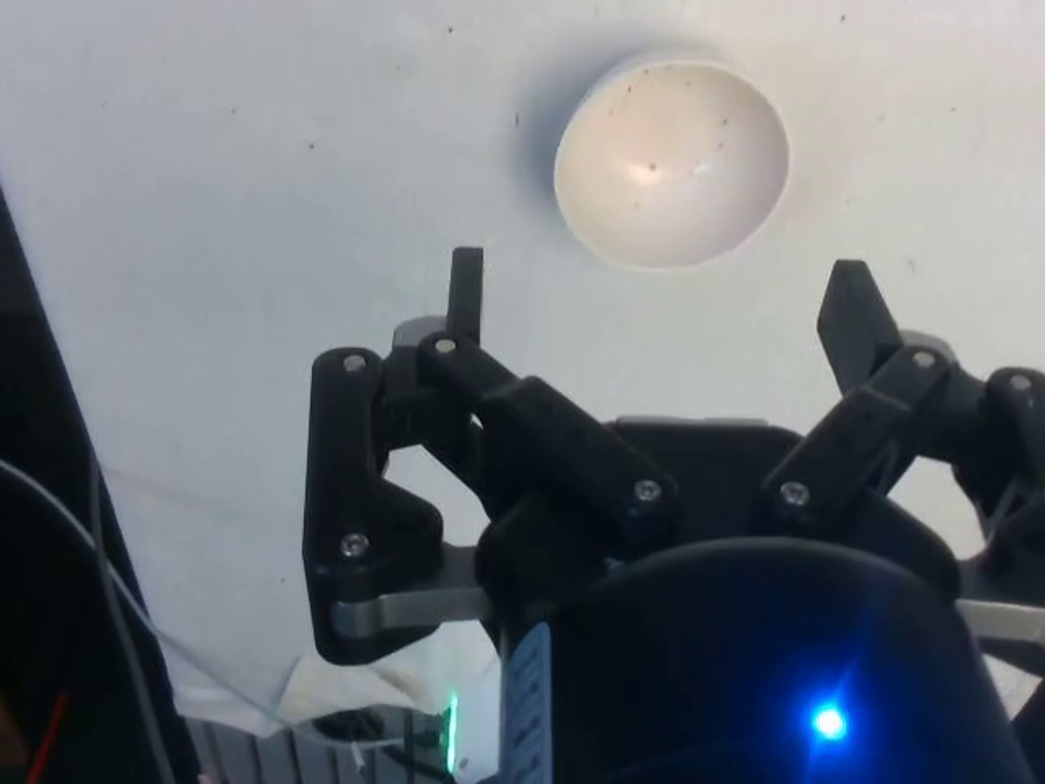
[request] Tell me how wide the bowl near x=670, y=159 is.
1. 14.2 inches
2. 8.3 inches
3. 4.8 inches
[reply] 3. 4.8 inches
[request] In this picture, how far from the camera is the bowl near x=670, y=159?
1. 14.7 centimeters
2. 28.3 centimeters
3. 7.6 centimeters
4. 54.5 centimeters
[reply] 4. 54.5 centimeters
